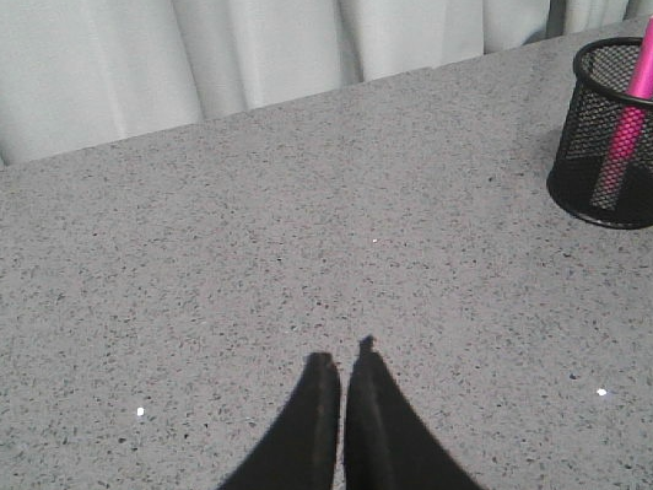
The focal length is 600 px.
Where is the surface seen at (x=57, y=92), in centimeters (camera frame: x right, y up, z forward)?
(-20.9, 11.8, 47.6)

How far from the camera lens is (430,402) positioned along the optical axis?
310 mm

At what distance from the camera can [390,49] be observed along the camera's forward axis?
1.806 feet

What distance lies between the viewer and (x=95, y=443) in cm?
30.4

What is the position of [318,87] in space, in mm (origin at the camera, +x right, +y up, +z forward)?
(-7, 144, 549)

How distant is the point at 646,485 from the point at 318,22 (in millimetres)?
409

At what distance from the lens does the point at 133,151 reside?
485 millimetres

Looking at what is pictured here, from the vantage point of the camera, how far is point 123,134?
49.7 centimetres

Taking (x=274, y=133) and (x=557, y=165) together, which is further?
(x=274, y=133)

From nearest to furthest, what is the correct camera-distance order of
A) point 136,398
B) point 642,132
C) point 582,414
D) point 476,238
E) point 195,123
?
point 582,414 < point 136,398 < point 642,132 < point 476,238 < point 195,123

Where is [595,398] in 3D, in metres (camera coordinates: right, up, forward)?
(0.136, -0.077, 0.306)

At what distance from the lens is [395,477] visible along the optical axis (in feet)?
0.240

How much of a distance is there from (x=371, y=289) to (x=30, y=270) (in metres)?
0.216

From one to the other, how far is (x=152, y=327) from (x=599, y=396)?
0.244 metres

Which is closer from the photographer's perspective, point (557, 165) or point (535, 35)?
point (557, 165)

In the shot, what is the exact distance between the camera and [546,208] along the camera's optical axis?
41.3cm

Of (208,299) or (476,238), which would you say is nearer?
(208,299)

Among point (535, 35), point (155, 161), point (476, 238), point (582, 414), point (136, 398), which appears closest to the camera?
point (582, 414)

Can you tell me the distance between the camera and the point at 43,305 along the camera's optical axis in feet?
1.215

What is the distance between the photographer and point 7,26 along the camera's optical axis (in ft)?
1.447

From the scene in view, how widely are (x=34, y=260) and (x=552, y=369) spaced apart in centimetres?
32.1

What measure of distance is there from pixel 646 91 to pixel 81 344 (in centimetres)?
37.2

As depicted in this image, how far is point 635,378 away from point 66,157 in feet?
1.388
